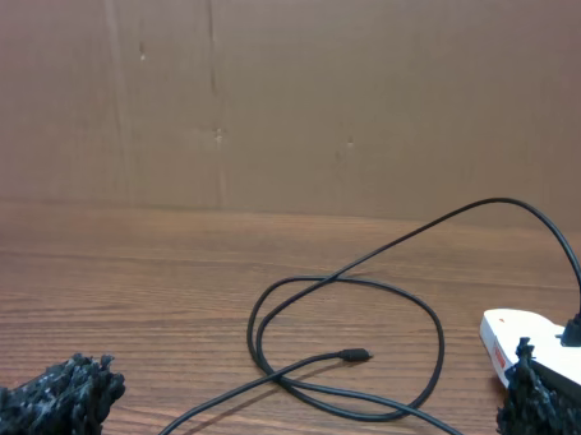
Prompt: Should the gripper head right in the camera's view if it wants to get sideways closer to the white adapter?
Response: yes

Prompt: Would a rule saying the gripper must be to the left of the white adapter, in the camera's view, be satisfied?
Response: yes

